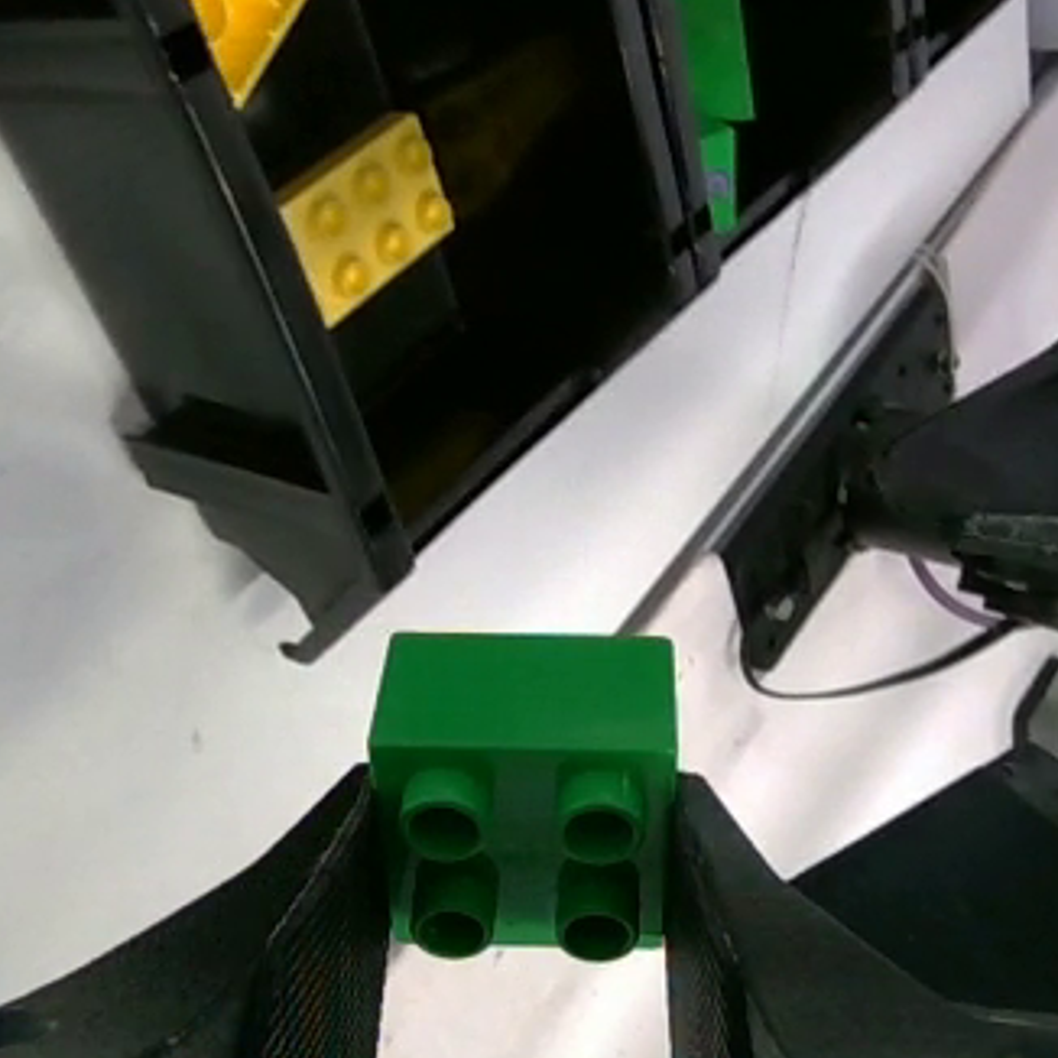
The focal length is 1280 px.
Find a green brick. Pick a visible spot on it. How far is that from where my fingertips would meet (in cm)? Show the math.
Where the fingertips would meet: pixel (529, 792), depth ≈ 14.9 cm
Green brick: pixel (524, 754), depth ≈ 12.5 cm
Forward = object depth − fingertip depth = 12.5 − 14.9 = -2.4 cm
Right of the fingertips ≈ 0.0 cm
Down from the fingertips ≈ -0.7 cm
Distance = √(forward² + right² + down²) = √((-2.4)² + 0.0² + (-0.7)²) = 2.5 cm
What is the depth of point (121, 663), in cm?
30.1
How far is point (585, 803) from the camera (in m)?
0.122
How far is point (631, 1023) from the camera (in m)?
0.568
